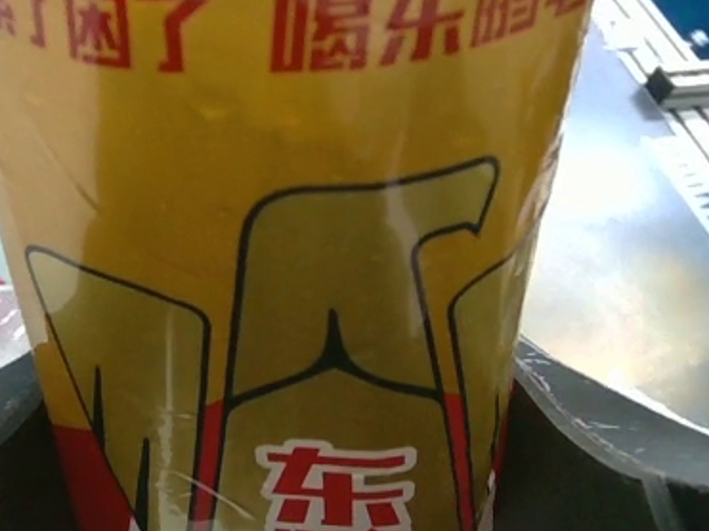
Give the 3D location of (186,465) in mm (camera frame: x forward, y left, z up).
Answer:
(85, 19, -23)

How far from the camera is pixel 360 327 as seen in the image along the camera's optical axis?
0.075 metres

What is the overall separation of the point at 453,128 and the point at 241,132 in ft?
0.062

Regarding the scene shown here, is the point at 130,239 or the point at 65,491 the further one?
the point at 65,491

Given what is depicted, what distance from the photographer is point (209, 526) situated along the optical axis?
91mm

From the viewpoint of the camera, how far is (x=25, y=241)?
75 mm

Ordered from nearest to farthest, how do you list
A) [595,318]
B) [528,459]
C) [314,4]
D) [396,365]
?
1. [314,4]
2. [396,365]
3. [528,459]
4. [595,318]

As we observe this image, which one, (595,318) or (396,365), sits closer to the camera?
(396,365)

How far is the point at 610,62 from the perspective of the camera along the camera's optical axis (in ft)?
2.361

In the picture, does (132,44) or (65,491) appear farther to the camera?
(65,491)

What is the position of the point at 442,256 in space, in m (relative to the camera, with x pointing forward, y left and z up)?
(0.074, -0.008, 0.001)

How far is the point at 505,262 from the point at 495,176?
0.011 metres

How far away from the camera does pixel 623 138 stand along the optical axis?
66.1 centimetres

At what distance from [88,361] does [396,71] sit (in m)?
0.046

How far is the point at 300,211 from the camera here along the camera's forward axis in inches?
2.62

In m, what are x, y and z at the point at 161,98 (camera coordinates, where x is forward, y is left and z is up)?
(0.060, 0.016, 0.014)

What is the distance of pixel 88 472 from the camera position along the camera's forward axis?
0.300 feet

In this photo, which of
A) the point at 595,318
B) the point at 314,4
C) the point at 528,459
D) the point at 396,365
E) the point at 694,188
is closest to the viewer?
the point at 314,4

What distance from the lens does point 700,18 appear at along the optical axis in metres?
1.539

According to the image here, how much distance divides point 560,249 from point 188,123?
1.761 ft

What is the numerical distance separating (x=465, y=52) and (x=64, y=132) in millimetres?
36

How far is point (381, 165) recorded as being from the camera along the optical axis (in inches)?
2.58

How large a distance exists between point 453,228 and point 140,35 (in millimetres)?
34
